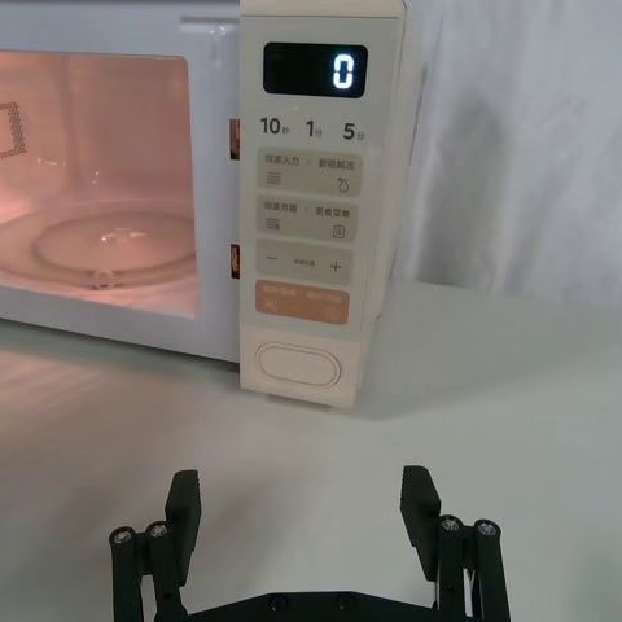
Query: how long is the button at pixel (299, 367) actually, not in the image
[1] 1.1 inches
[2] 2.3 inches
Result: 2
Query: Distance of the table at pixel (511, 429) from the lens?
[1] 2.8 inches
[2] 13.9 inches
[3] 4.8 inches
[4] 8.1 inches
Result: 2
